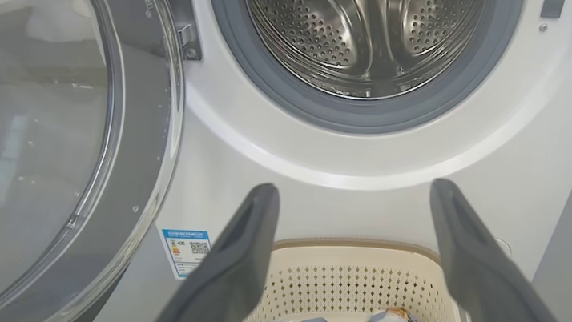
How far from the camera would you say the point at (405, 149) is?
49.8cm
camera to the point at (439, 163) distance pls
49.8cm
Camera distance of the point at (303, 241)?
58.0cm
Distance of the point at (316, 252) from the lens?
58.1cm
